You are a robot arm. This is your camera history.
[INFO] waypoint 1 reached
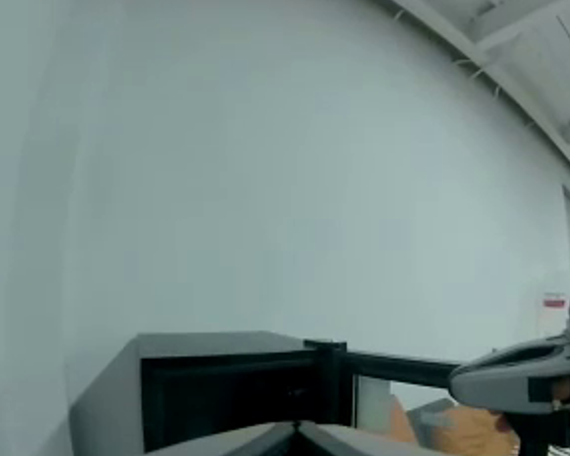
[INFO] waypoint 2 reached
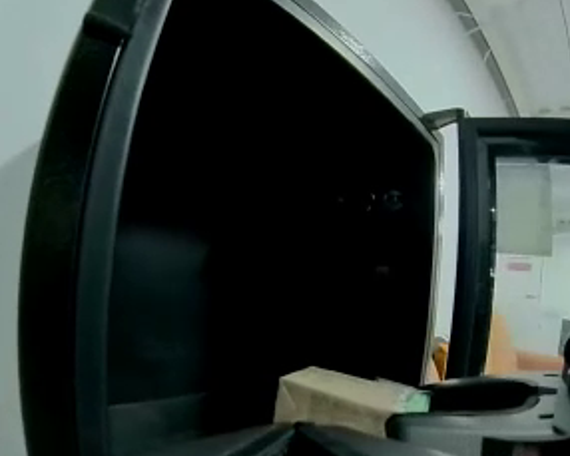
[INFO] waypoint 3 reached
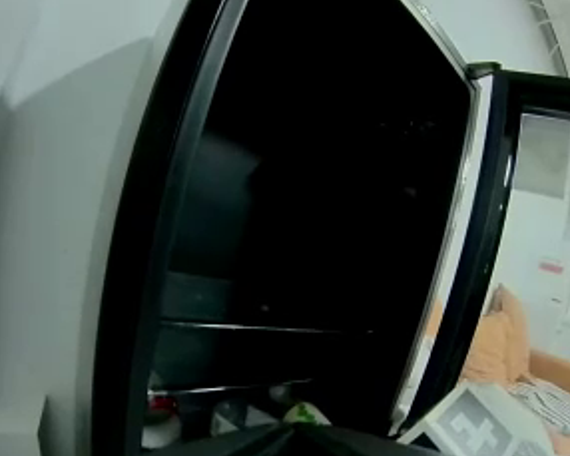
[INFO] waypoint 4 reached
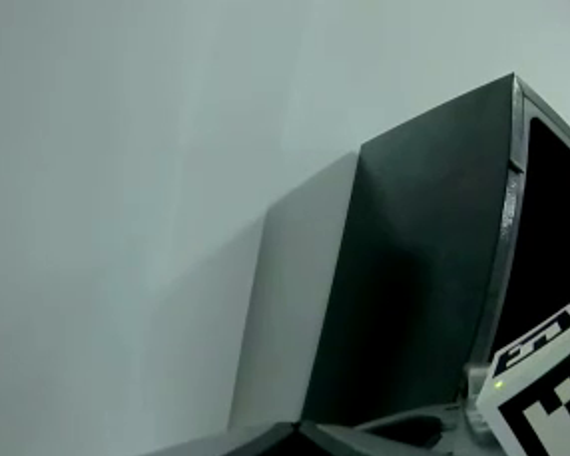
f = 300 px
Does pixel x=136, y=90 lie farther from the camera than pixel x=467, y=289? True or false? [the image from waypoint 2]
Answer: false
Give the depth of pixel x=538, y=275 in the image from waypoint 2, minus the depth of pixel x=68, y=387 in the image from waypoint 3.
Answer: 1.419m
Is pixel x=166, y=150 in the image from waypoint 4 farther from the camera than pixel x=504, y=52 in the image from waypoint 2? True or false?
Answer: false
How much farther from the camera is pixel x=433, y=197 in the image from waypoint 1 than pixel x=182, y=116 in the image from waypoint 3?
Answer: 1.237m
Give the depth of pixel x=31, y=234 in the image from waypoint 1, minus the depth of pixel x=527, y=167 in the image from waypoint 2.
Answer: 0.300m
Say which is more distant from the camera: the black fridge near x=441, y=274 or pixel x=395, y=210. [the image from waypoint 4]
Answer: pixel x=395, y=210
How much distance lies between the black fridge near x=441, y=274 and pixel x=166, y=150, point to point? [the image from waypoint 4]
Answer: ~0.430m
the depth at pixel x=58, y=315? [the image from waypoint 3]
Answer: ~0.419m
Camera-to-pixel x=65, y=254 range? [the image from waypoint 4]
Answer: ~0.408m
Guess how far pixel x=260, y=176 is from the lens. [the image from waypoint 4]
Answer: ~0.504m
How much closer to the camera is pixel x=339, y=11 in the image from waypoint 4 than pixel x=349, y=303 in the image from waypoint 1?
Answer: 0.439m
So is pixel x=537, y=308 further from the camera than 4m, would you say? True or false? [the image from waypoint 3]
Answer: false
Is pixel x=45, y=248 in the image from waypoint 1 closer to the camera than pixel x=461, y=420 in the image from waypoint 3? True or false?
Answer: false
